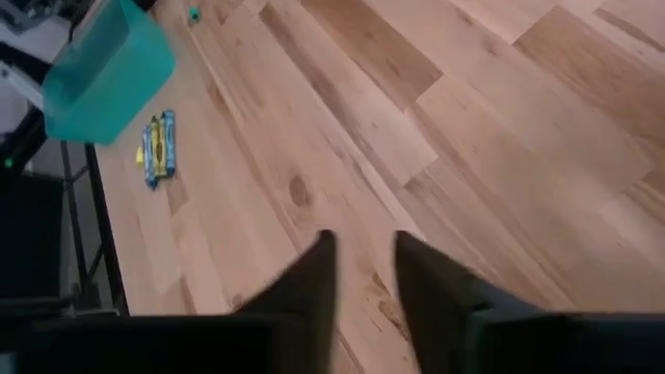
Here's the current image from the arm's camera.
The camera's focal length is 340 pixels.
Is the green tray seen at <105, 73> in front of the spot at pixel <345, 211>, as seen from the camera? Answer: No
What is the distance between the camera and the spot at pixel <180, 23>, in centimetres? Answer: Its depth is about 46.5 cm.
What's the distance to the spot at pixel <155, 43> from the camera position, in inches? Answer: Maybe 16.8 in.
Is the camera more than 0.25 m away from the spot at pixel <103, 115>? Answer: Yes
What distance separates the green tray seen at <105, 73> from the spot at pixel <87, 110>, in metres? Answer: Somewhere around 0.062 m.
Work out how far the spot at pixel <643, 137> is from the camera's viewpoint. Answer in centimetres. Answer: The spot at pixel <643, 137> sits about 19.0 cm away.
